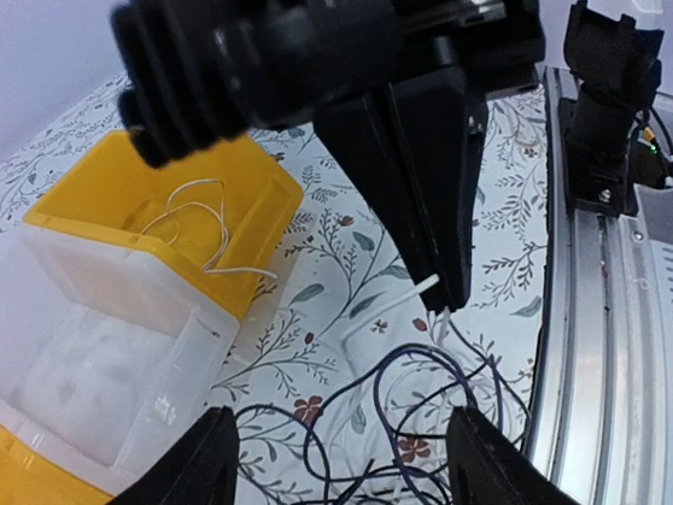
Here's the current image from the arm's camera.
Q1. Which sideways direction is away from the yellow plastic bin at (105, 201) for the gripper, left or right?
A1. right

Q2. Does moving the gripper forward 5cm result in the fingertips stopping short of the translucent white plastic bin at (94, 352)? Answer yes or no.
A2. yes

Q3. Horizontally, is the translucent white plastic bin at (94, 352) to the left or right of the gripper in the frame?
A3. left

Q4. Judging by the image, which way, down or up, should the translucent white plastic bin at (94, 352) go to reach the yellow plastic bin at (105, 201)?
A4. up

